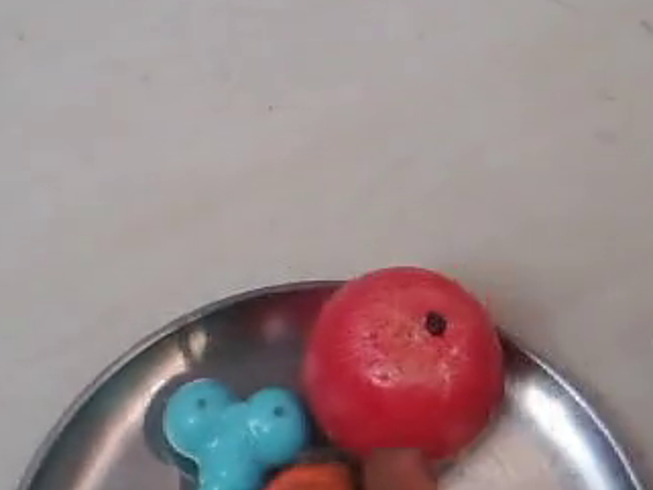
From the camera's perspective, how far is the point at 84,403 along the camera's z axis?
0.41 metres

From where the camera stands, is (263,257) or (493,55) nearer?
(263,257)

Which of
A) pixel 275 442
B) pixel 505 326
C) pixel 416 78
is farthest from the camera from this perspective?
pixel 416 78

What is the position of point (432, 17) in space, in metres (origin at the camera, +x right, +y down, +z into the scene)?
(0.059, -0.128, 0.562)

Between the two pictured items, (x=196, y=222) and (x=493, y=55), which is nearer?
(x=196, y=222)

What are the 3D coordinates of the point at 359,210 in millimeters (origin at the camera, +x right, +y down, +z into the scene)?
(16, -17, 490)

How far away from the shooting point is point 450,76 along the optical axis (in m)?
0.54

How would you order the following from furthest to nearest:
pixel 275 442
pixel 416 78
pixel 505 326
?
1. pixel 416 78
2. pixel 505 326
3. pixel 275 442

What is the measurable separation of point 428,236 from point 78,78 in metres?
0.19

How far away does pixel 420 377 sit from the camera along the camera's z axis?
1.200 feet

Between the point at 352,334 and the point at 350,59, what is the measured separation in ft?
0.70

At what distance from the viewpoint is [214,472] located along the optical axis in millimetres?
390

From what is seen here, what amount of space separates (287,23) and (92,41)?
104mm

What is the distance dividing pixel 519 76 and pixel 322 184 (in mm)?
134

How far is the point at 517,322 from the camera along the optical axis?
46.7 cm

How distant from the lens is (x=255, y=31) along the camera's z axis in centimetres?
54.1

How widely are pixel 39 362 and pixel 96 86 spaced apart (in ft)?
0.50

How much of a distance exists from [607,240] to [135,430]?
24.6 centimetres

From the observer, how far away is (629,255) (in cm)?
49.4

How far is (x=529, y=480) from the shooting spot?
0.42 m

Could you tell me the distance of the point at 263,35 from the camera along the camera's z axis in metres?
0.54

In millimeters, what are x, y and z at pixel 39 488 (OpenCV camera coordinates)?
(-111, 94, 391)

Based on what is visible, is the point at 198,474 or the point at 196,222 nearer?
the point at 198,474
